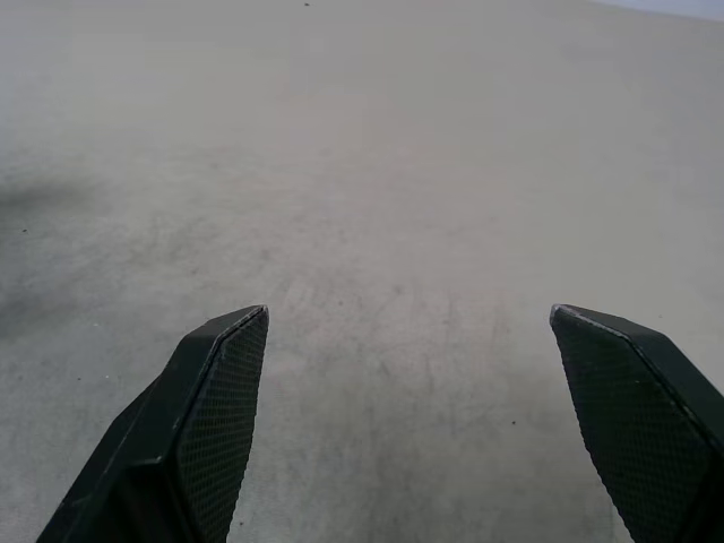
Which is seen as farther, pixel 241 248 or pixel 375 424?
pixel 241 248

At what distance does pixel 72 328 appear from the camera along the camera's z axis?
186 millimetres

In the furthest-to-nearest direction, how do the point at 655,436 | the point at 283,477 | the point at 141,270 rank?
the point at 141,270
the point at 283,477
the point at 655,436

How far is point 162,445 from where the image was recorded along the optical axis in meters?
0.06

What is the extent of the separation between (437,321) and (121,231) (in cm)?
16.7

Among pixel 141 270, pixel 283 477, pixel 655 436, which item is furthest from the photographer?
pixel 141 270

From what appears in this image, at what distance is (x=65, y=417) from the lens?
0.509 feet

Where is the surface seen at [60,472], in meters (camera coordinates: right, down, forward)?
(-0.095, 0.064, 0.142)

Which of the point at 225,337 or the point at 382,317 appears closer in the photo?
the point at 225,337

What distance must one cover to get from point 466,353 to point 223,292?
11.1 cm

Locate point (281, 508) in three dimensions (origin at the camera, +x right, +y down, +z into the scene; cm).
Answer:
(-2.4, 7.5, 14.1)

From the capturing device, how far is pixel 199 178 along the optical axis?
0.26m

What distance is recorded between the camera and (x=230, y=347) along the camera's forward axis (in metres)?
0.08

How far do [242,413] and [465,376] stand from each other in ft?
0.37

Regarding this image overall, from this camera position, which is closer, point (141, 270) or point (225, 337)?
point (225, 337)

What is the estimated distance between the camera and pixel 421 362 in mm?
181

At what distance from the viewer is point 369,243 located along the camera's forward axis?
0.23 m

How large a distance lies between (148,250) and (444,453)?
0.17 meters

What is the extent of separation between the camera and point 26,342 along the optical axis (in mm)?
179

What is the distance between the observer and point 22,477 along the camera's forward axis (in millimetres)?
140

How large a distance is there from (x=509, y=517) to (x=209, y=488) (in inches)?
4.30

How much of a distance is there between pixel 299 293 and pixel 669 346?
0.15 m

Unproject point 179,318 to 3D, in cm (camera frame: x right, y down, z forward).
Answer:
(-7.7, 2.0, 19.3)
